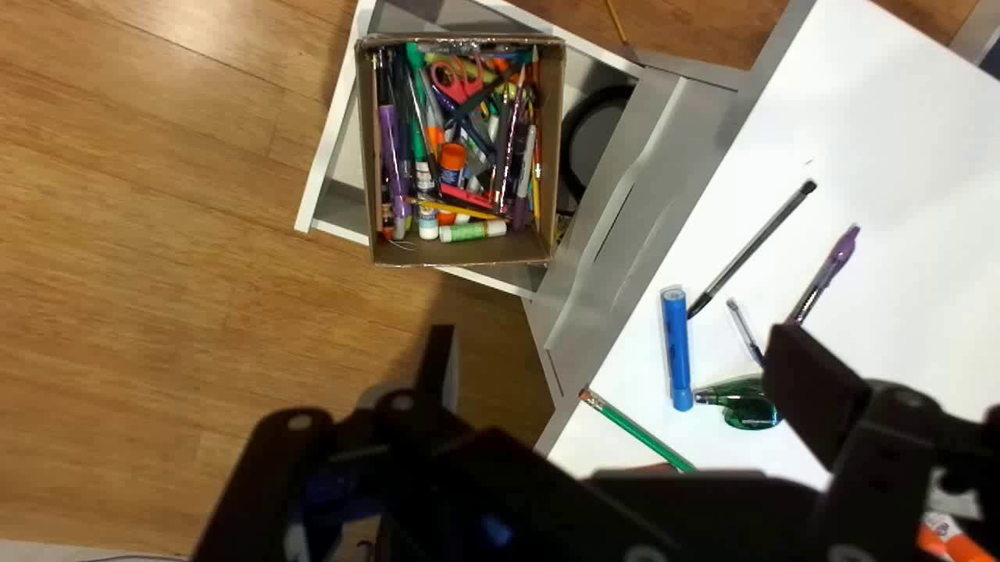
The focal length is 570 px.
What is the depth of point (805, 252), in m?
0.464
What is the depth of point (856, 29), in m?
0.396
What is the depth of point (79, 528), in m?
1.442
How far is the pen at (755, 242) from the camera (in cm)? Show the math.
Actual span ≈ 13.9 cm
Edges: (687, 315), (813, 181)
Span in pixels = √((813 − 687)² + (315 − 181)²) = 184 px
Depth = focal length × actual span / span in pixels = 570 × 13.9 / 184 = 43.1 cm
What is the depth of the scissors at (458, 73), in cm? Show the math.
Actual span ≈ 4.4 cm
Edges: (452, 57), (467, 99)
Span in pixels = √((467 − 452)² + (99 − 57)²) = 45 px
Depth = focal length × actual span / span in pixels = 570 × 4.4 / 45 = 55.7 cm
